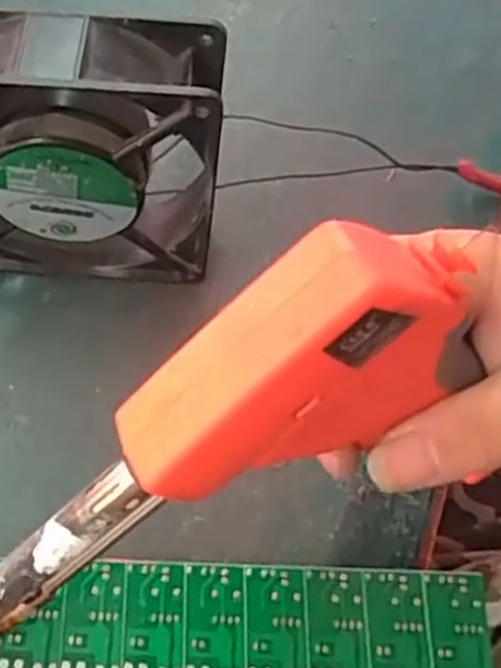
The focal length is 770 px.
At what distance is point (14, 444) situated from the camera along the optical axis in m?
0.307

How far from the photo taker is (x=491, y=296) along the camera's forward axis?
22.5cm

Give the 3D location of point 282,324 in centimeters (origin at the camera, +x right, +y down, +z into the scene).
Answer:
(0.7, -0.2, 18.2)

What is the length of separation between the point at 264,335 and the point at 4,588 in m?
0.112

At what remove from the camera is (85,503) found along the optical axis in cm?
21.4

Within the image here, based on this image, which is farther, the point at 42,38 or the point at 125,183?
the point at 125,183

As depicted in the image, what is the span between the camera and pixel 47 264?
34.8 cm

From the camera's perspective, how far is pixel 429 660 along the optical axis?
27.2 cm

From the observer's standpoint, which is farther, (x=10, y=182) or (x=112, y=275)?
(x=112, y=275)

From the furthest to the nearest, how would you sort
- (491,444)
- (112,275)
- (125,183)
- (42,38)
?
(112,275) → (125,183) → (42,38) → (491,444)

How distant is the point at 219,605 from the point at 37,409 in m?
0.109

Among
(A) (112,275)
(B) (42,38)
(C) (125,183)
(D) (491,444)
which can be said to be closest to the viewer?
(D) (491,444)

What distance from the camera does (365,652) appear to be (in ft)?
0.885

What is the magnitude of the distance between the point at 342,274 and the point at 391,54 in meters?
0.313

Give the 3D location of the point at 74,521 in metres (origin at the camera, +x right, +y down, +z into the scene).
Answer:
(-0.049, 0.052, 0.215)

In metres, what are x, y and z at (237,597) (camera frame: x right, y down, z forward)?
(-0.005, 0.089, 0.270)

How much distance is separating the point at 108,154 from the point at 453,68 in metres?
0.254

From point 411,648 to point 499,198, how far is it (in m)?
0.224

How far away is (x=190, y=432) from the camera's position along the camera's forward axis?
18.9 cm

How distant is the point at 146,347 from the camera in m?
0.334

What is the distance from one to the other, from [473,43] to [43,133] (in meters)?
0.293

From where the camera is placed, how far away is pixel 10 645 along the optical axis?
0.841ft
